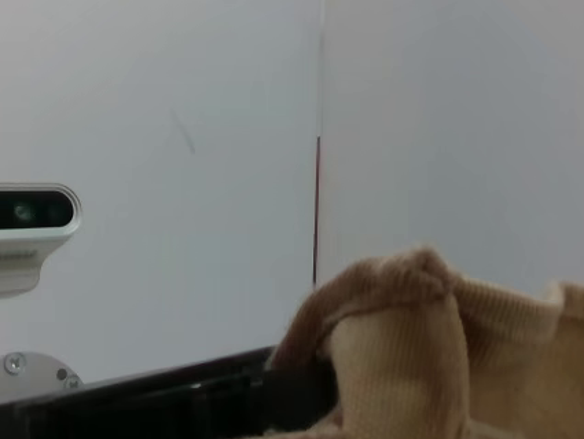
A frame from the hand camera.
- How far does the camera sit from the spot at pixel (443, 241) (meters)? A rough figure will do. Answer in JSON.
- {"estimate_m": 0.74}
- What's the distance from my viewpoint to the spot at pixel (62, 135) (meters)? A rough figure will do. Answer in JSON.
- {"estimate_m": 0.76}
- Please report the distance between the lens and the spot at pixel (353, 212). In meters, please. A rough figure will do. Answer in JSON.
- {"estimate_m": 0.84}
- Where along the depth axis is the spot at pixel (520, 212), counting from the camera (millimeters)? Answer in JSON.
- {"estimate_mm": 680}
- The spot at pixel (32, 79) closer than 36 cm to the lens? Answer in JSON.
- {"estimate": false}
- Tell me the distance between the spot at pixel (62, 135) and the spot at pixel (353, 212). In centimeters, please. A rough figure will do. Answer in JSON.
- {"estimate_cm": 29}
